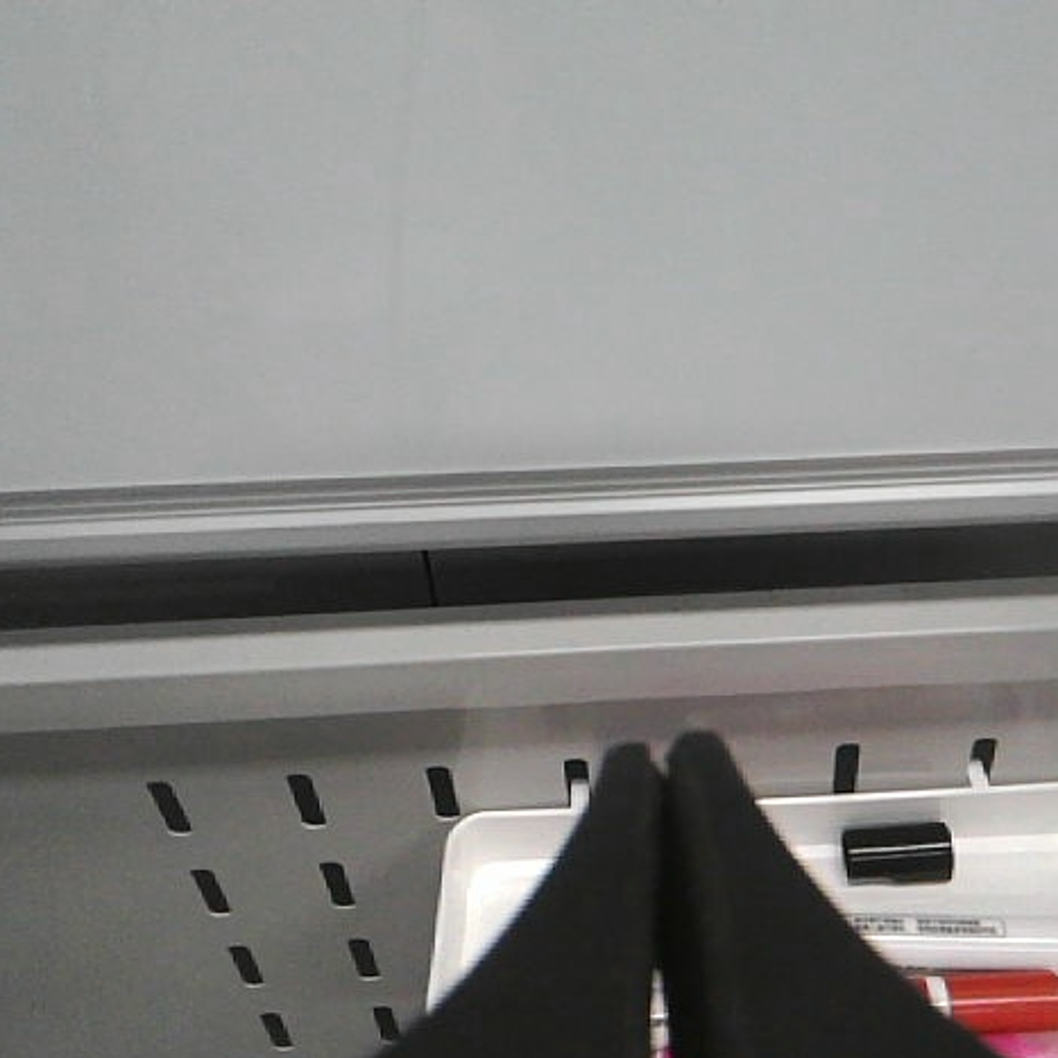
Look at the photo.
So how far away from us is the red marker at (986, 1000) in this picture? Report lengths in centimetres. 29.4 centimetres.
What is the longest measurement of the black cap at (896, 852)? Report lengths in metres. 0.032 metres.
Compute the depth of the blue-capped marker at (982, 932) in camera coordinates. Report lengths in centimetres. 31.0 centimetres.
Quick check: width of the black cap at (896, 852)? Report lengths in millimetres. 18 millimetres.
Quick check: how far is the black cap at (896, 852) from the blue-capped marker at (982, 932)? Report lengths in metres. 0.032 metres.
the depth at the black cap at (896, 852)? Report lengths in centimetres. 32.8 centimetres.
